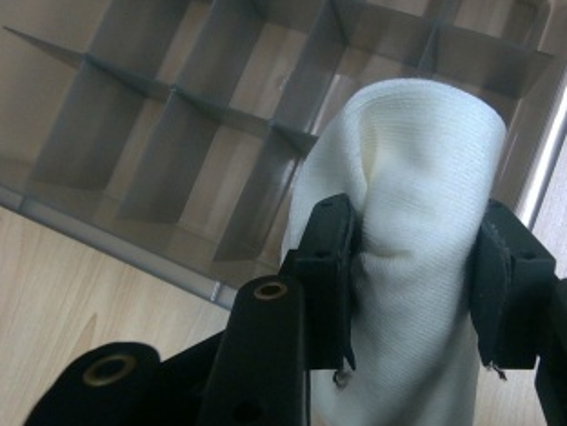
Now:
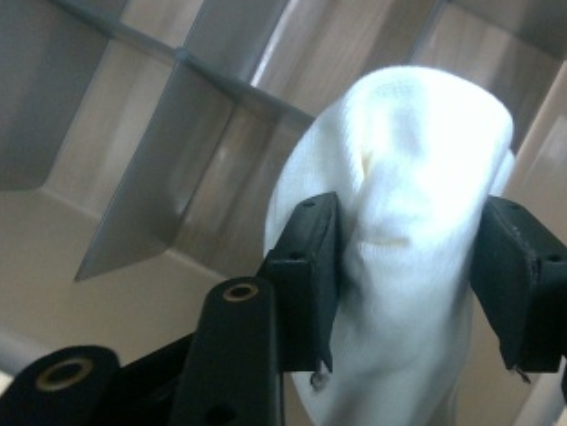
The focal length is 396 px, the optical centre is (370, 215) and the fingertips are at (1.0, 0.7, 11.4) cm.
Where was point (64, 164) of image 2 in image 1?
[190, 208]
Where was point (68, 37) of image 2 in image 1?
[196, 126]
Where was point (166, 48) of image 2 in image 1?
[260, 120]
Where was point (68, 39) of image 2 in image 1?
[196, 127]
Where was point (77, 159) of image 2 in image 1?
[198, 204]
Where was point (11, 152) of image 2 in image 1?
[163, 199]
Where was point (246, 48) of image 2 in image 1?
[306, 115]
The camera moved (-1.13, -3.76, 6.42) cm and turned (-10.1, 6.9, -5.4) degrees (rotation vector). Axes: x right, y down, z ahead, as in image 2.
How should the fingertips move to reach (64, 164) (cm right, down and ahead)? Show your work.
Same point in image 1: (190, 208)
Lens distortion: small
Without the rotation = (190, 208) rotated by (10.1, -6.9, 5.4) degrees = (129, 113)
Parallax in x = 129 − 64 = 65 px
Pixels from centre = 129 − 370 = -241 px
Depth = (focal length × move right − pixels from centre × move ahead) / parallax = (396 × (-1.13) − (-241) × 6.42) / 65 = (-447.48 − (-1547.22)) / 65 = 1099.74 / 65 = 16.9 cm
Right of the camera = (x − centre x) × depth / focal length = (64 − 370) × 16.9 / 396 = -13.1 cm
Down from the camera = (y − centre y) × depth / focal length = (164 − 215) × 16.9 / 396 = -2.2 cm
Offset = (right, down, depth) − fingertips = (-13.1, -2.2, 16.9) − (1.0, 0.7, 11.4) = (-14.1, -2.9, 5.5) cm
Between the fingers? no
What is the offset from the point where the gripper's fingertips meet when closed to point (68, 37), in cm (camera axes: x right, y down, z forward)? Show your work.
Same point in image 1: (196, 126)
Lens distortion: small
Without the rotation = (196, 126) rotated by (10.1, -6.9, 5.4) degrees = (136, 19)
Parallax in x = 136 − 68 = 68 px
Pixels from centre = 136 − 370 = -234 px
Depth = (focal length × move right − pixels from centre × move ahead) / parallax = (396 × (-1.13) − (-234) × 6.42) / 68 = (-447.48 − (-1502.28)) / 68 = 1054.8 / 68 = 15.5 cm
Right of the camera ≈ -12.0 cm
Down from the camera ≈ -7.0 cm
Offset = (right, down, depth) − fingertips = (-12.0, -7.0, 15.5) − (1.0, 0.7, 11.4) = (-13.0, -7.7, 4.1) cm
Between the fingers? no
